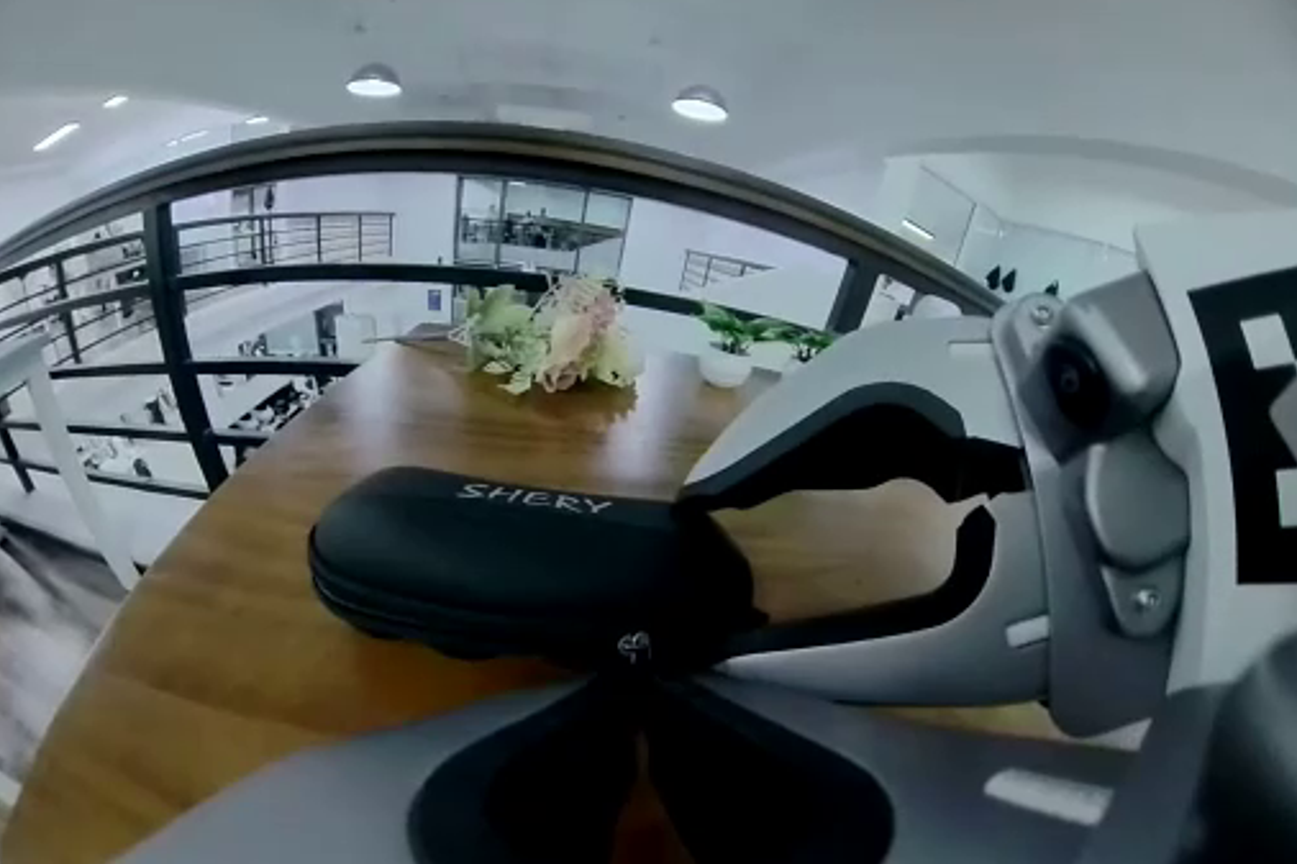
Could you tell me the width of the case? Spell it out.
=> five centimetres
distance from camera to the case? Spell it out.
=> eleven centimetres
